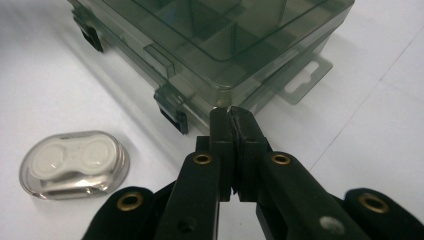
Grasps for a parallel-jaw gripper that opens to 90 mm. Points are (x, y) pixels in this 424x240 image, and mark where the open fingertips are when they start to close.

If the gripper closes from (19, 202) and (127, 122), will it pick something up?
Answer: Yes

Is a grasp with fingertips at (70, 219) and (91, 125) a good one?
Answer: Yes

